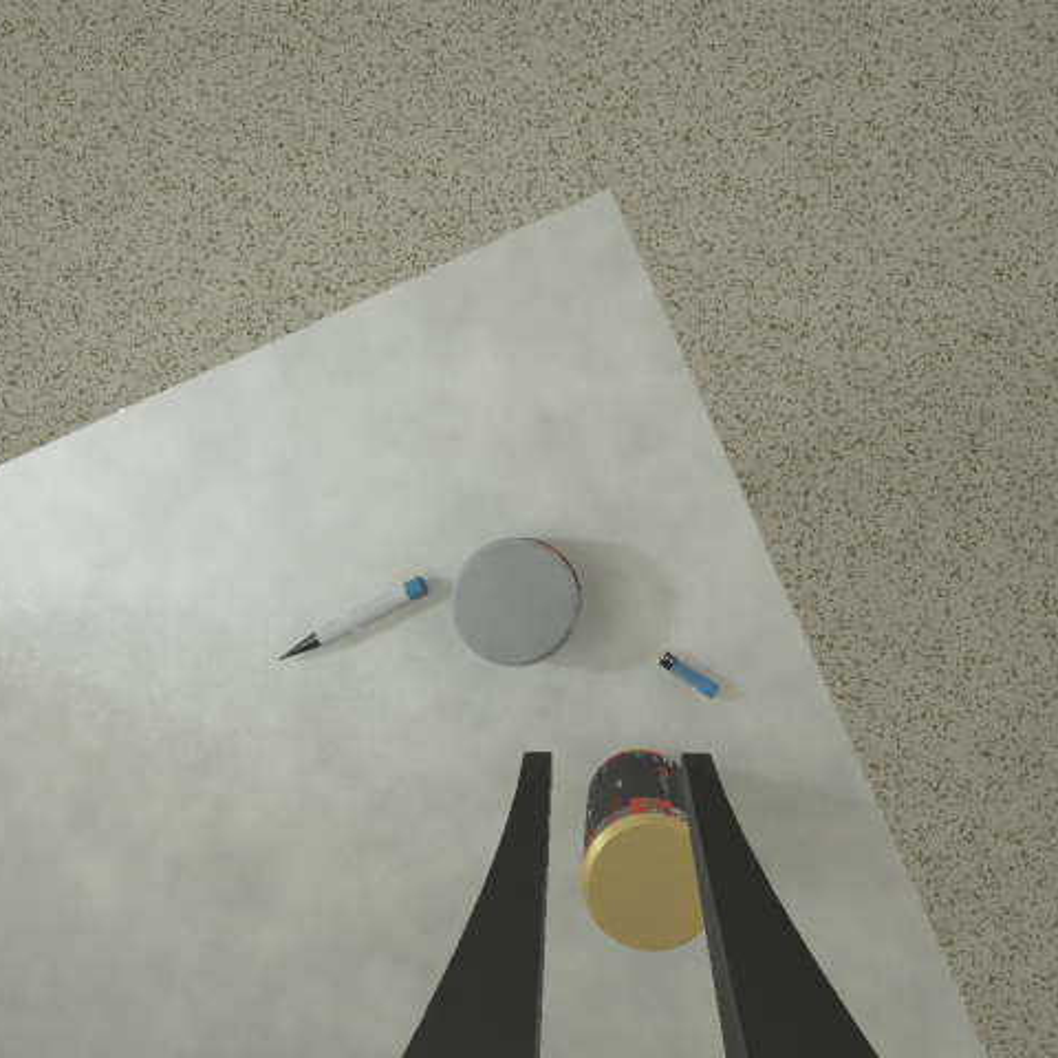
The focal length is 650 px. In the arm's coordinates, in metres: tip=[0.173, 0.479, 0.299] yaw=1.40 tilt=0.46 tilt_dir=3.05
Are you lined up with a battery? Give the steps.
Battery: pixel (688, 673)
Where the gripper would land: (609, 601)
Gap right in the image: about 0.053 m
Gap up in the image: about -0.047 m
Image right, in the arm's axes = (cos(yaw), sin(yaw)) = (cos(1.40), sin(1.40)) = (0.170, 0.985)
Image up, in the arm's axes = (-sin(yaw), cos(yaw)) = (-0.985, 0.170)
Move = gap right * image right + gap up * image up = 0.053 * (0.170, 0.985) + (-0.047) * (-0.985, 0.170) = (0.055, 0.044) m
Goal = tip + move = (0.173, 0.479) + (0.055, 0.044) = (0.228, 0.523) m
Distance to move = sqrt(0.055^2 + 0.044^2) = 0.070 m
Lined up (within 0.02 m)? 0.070 >= 0.02, so no
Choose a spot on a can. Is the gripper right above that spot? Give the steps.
Can: pixel (516, 600)
Where the gripper would land: (609, 601)
Gap right in the image: about -0.061 m
Gap up in the image: about 0.005 m
Image right, in the arm's axes = (cos(yaw), sin(yaw)) = (cos(1.40), sin(1.40)) = (0.170, 0.985)
Image up, in the arm's axes = (-sin(yaw), cos(yaw)) = (-0.985, 0.170)
Move = gap right * image right + gap up * image up = -0.061 * (0.170, 0.985) + 0.005 * (-0.985, 0.170) = (-0.015, -0.059) m
Goal = tip + move = (0.173, 0.479) + (-0.015, -0.059) = (0.158, 0.420) m
Distance to move = sqrt((-0.015)^2 + (-0.059)^2) = 0.061 m
Lined up (within 0.02 m)? 0.061 >= 0.02, so no
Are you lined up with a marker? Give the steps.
Marker: pixel (362, 616)
Where the gripper would land: (609, 601)
Gap right in the image: about -0.171 m
Gap up in the image: about -0.009 m
Image right, in the arm's axes = (cos(yaw), sin(yaw)) = (cos(1.40), sin(1.40)) = (0.170, 0.985)
Image up, in the arm's axes = (-sin(yaw), cos(yaw)) = (-0.985, 0.170)
Move = gap right * image right + gap up * image up = -0.171 * (0.170, 0.985) + (-0.009) * (-0.985, 0.170) = (-0.020, -0.170) m
Goal = tip + move = (0.173, 0.479) + (-0.020, -0.170) = (0.153, 0.309) m
Distance to move = sqrt((-0.020)^2 + (-0.170)^2) = 0.171 m
Lined up (within 0.02 m)? 0.171 >= 0.02, so no
